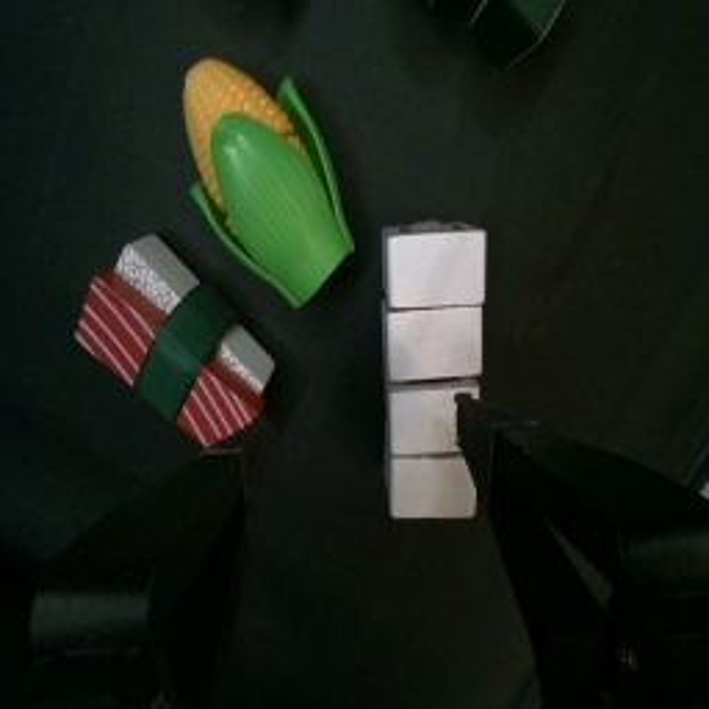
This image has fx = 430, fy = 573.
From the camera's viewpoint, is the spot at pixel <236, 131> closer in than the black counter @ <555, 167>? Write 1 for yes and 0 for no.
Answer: 1
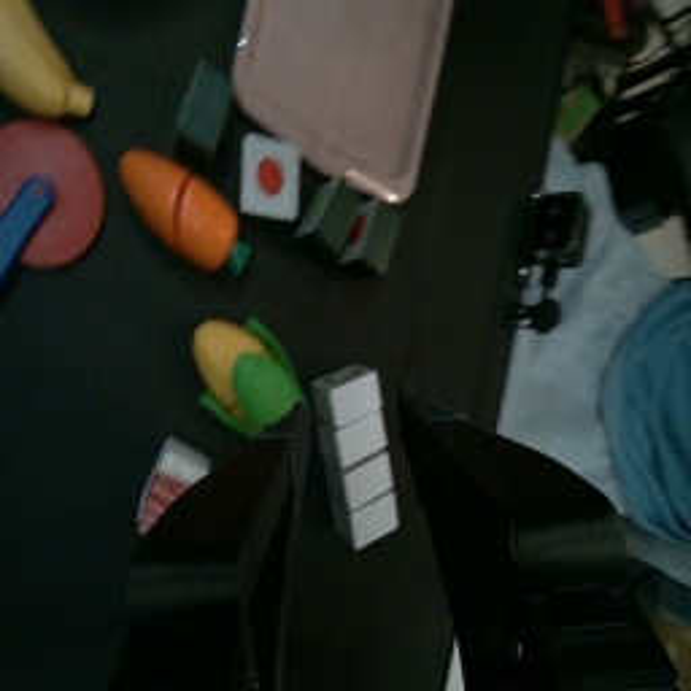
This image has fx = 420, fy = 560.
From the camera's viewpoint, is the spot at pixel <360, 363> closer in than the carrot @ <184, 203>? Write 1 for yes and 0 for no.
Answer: 0
